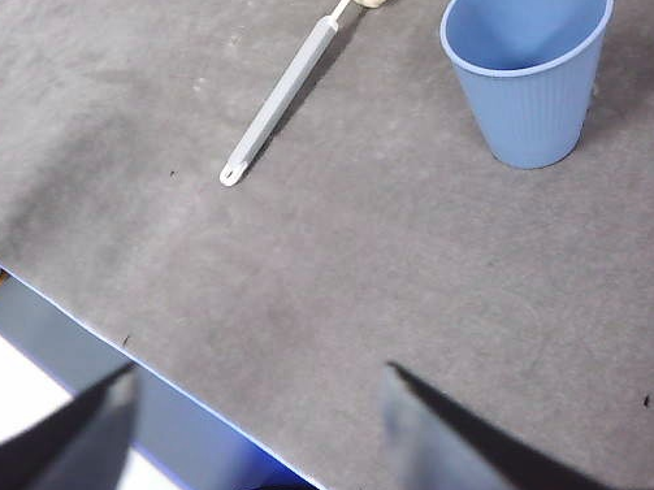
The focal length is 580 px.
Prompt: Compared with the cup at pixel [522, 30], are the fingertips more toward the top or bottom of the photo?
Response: The fingertips are closer to the bottom edge than the cup at pixel [522, 30].

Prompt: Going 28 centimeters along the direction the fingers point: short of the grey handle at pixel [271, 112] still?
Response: yep

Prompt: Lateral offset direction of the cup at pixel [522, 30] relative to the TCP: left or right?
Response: The cup at pixel [522, 30]? right.

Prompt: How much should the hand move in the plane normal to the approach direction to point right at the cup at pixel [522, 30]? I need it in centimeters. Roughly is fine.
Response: You'd move 16 centimeters to the right and 7 centimeters up.

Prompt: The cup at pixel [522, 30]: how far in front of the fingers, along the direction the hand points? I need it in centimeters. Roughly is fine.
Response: The cup at pixel [522, 30] is 27 centimeters ahead.

